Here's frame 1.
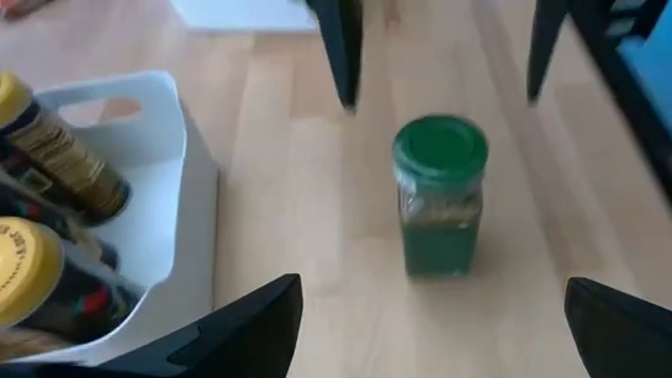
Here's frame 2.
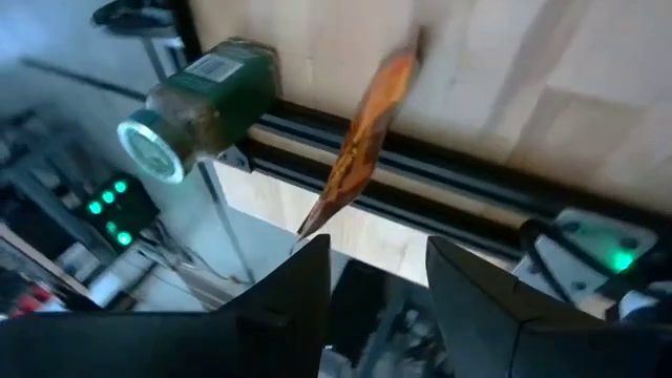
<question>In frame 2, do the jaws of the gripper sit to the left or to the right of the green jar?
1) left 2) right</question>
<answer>2) right</answer>
